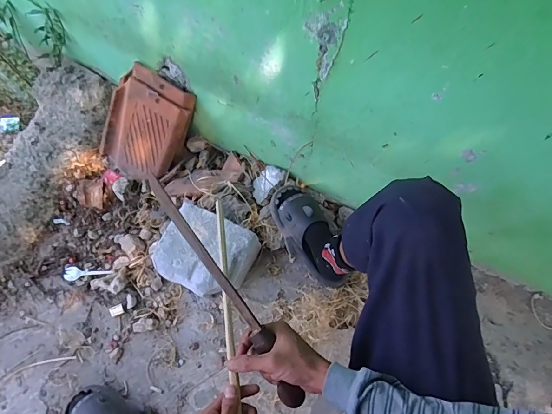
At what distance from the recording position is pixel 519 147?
2.005 feet

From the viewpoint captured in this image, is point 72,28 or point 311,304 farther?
point 72,28

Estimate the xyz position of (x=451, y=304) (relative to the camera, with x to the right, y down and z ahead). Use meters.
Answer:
(0.219, 0.121, 0.443)

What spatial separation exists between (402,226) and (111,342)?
83.1cm

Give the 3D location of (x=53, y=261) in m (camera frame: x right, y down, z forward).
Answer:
(-0.624, 0.154, 1.049)

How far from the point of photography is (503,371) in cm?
81.6

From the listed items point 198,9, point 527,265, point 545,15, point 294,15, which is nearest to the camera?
point 545,15

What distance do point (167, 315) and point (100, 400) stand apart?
9.19 inches

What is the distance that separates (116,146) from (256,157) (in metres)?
0.427

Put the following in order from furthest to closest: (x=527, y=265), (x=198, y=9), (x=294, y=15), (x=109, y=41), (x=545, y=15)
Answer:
(x=109, y=41), (x=527, y=265), (x=198, y=9), (x=294, y=15), (x=545, y=15)

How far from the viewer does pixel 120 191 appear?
1113 millimetres

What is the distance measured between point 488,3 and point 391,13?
0.129 meters

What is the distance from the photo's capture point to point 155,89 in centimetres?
99.1

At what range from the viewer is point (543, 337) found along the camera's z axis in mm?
839

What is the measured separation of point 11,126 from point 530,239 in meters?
1.977

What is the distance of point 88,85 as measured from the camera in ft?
3.877

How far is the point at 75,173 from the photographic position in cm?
113.5

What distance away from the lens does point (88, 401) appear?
0.826m

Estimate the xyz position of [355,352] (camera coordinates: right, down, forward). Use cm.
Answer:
(11.4, 21.0, 51.6)

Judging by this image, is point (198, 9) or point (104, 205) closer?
point (198, 9)

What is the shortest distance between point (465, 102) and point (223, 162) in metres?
0.723

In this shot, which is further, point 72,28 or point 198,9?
point 72,28

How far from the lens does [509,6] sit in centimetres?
46.7
